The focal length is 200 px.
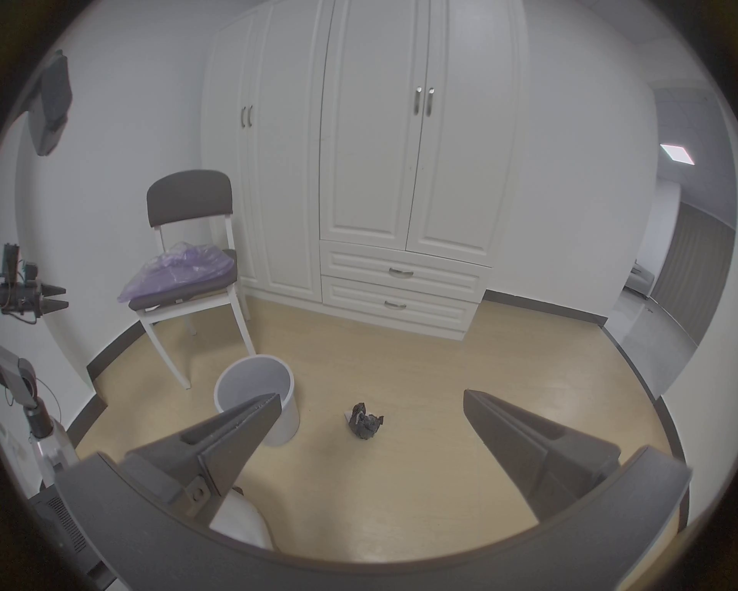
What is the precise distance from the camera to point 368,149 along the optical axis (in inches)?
26.20

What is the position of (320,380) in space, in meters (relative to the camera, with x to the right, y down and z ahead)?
(-0.202, 0.345, 0.769)

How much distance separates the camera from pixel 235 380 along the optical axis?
512 mm

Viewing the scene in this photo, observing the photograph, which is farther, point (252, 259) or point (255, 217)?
point (252, 259)

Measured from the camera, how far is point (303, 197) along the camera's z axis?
0.816m

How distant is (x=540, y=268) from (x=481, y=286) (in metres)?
0.877

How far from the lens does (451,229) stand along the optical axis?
0.753 m

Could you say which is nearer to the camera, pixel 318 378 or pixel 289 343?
pixel 318 378

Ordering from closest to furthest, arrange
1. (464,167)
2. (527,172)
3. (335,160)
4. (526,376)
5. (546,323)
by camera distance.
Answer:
(464,167) < (335,160) < (526,376) < (527,172) < (546,323)

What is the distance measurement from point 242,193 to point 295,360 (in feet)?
2.910

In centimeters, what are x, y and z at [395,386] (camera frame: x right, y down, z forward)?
(10.8, 37.0, 77.6)

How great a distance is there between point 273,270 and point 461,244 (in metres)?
0.978

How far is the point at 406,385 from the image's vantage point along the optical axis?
78.0 centimetres

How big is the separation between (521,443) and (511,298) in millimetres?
1695

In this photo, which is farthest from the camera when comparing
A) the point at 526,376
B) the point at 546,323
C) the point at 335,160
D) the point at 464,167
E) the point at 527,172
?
the point at 546,323

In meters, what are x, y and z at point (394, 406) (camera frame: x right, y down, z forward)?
(0.093, 0.417, 0.694)

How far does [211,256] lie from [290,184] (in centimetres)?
46.9

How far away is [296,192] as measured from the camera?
81.0cm

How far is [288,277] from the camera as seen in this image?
1.064 m

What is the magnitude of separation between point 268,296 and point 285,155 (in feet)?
2.666

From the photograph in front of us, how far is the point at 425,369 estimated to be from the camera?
0.859m

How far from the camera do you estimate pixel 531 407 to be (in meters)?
0.666

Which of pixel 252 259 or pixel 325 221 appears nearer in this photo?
pixel 325 221
